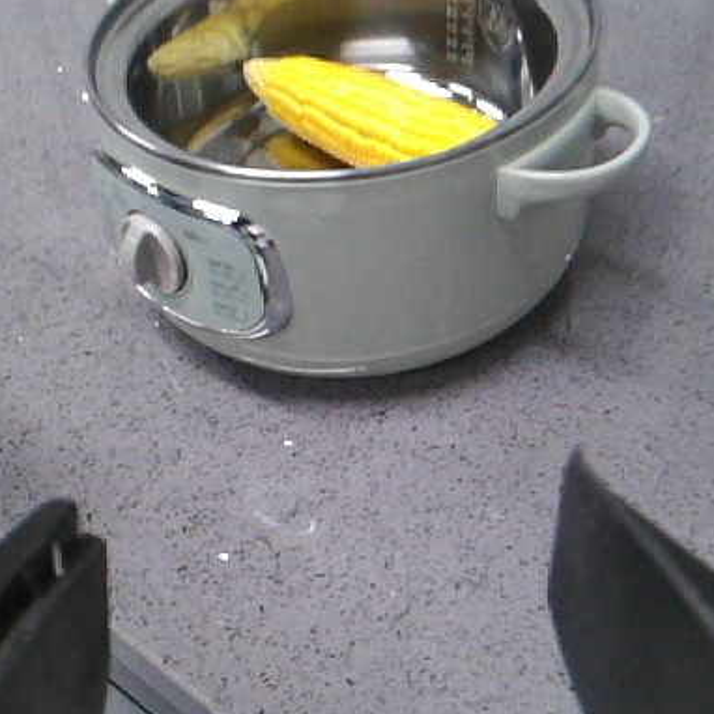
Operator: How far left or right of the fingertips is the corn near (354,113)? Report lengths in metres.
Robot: 0.019m to the right
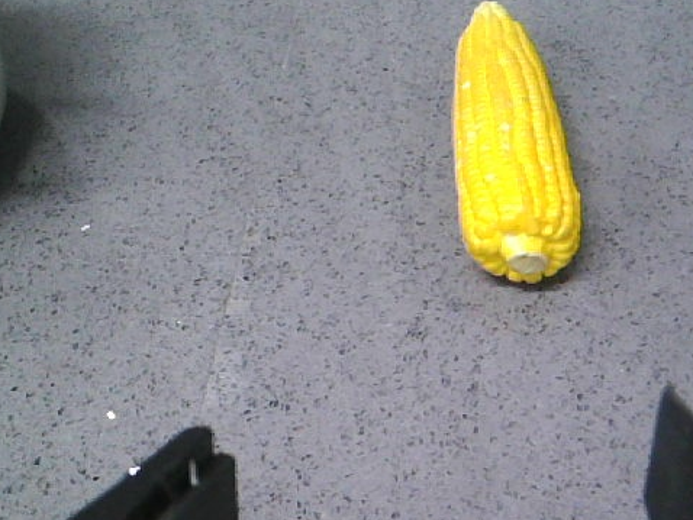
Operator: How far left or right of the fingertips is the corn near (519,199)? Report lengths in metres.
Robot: 0.034m to the right
